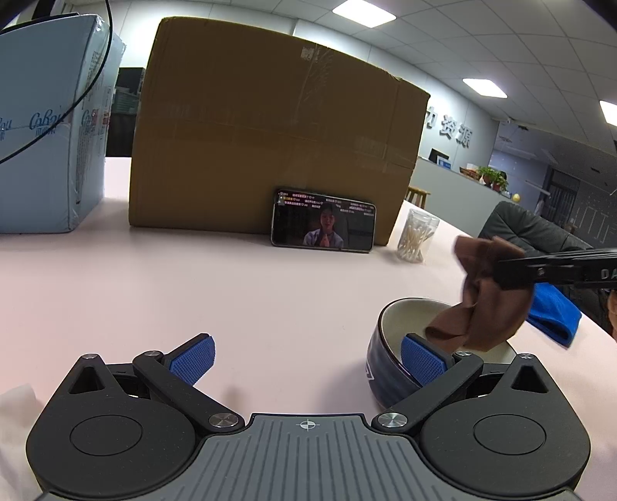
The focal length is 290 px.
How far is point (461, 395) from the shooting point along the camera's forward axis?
75mm

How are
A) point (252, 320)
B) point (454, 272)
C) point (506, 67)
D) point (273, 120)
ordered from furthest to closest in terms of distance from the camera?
point (506, 67), point (454, 272), point (273, 120), point (252, 320)

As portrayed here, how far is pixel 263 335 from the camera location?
0.201 meters

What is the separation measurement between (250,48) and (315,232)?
0.243 meters

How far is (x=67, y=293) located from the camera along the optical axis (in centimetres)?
17.0

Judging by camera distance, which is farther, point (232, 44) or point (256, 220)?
point (256, 220)

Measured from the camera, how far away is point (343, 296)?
0.919 ft

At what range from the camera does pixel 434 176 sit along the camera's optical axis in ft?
8.668

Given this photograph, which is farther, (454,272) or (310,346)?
(454,272)

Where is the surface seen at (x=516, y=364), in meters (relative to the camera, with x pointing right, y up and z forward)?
(0.070, -0.033, 0.074)

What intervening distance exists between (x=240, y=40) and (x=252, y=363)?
0.323 meters

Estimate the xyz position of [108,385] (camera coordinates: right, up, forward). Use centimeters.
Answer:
(-5.7, -3.4, 6.4)

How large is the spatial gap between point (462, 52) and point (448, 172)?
1526mm

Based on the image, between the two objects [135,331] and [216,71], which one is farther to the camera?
[216,71]

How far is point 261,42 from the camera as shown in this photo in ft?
0.824

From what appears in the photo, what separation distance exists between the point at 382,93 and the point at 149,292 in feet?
1.135

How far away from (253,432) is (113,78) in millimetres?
471

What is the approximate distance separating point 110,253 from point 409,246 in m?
0.394

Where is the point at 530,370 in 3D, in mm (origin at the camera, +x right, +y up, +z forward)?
(73, -34, 70)

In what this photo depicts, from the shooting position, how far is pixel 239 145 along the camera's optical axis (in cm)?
30.6

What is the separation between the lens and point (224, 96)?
0.272 metres

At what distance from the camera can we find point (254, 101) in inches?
11.21

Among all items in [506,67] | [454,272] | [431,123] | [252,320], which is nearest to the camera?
[252,320]
